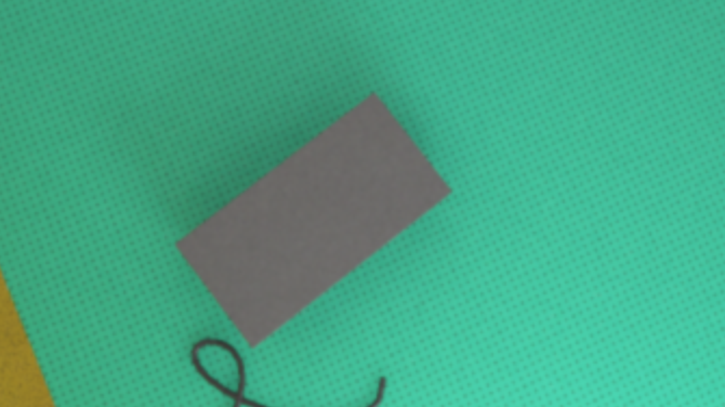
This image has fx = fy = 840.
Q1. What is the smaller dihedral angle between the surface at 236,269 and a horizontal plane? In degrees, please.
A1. roughly 0°

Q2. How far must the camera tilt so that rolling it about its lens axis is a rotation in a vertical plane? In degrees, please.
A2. roughly 87°

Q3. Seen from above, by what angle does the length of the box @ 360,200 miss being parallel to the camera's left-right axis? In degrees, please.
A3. roughly 38°

